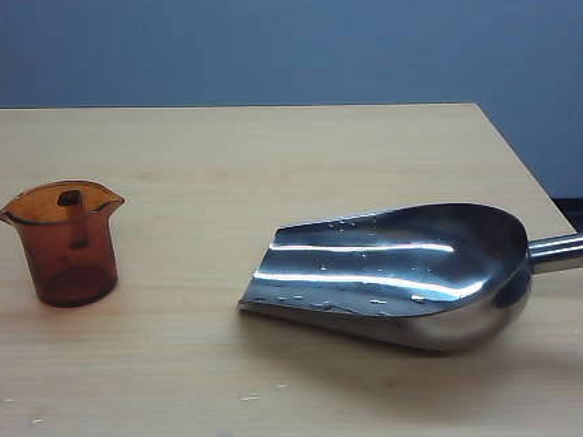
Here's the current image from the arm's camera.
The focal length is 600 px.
distance from camera to the metal scoop at pixel 396,274? Report lengths in inches. No need to be exact.
15

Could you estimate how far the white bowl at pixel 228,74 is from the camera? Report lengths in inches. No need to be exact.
White bowl not found.

